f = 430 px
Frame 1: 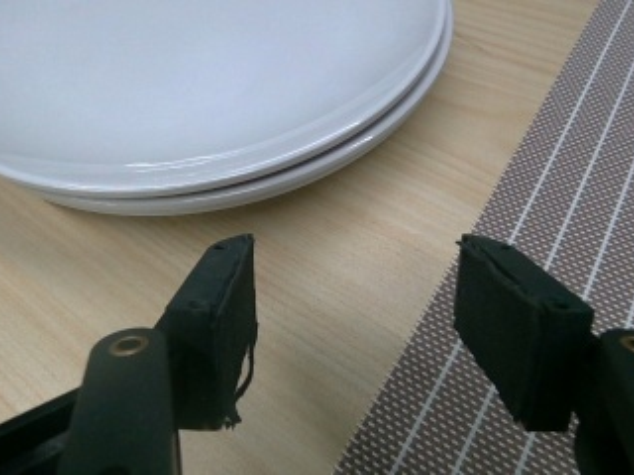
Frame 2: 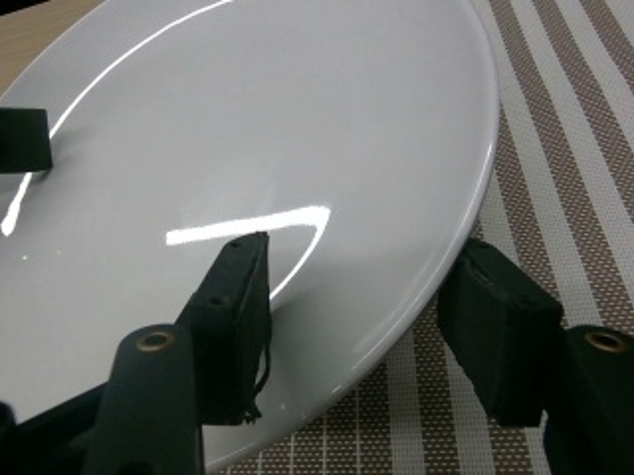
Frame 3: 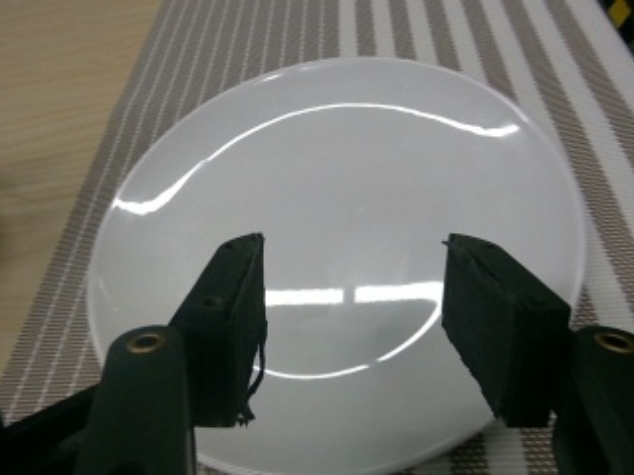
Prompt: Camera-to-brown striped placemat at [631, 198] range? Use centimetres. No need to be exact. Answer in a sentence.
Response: Along the camera's viewing axis, the brown striped placemat at [631, 198] is 17 centimeters out.

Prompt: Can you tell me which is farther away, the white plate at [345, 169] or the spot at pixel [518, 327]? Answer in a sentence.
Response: Between the white plate at [345, 169] and the spot at pixel [518, 327], the one lying at greater depth is the white plate at [345, 169].

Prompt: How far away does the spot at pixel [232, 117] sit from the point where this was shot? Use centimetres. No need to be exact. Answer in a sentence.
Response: From the look of it, the spot at pixel [232, 117] is 24 centimeters from the camera.

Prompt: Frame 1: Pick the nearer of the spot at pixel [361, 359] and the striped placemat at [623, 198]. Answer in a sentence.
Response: When the spot at pixel [361, 359] and the striped placemat at [623, 198] are compared by distance to the camera, the closer is the spot at pixel [361, 359].

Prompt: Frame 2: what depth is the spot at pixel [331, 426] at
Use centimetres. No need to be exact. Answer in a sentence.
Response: The camera is separated from the spot at pixel [331, 426] by 16 centimeters.

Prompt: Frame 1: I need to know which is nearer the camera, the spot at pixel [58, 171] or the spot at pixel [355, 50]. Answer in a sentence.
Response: In the comparison between the spot at pixel [58, 171] and the spot at pixel [355, 50], the closer to the camera is the spot at pixel [58, 171].

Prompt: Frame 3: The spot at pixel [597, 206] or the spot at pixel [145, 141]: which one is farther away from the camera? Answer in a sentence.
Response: Between the spot at pixel [145, 141] and the spot at pixel [597, 206], the one that lies farther from the camera is the spot at pixel [145, 141].

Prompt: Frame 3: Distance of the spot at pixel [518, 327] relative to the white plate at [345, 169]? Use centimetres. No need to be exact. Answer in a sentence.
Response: The spot at pixel [518, 327] lies at a distance from the white plate at [345, 169] of about 15 centimeters.

